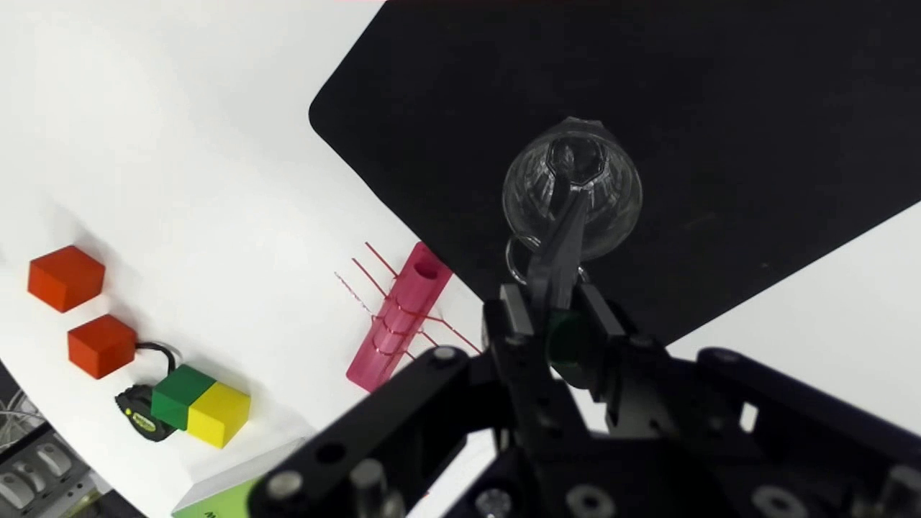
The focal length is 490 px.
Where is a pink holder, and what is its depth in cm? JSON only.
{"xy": [400, 317], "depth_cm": 47.2}
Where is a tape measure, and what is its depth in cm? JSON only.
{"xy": [143, 416], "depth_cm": 63.5}
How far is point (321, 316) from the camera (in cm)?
52.7
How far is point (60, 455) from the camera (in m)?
1.403
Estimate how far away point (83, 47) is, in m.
0.464
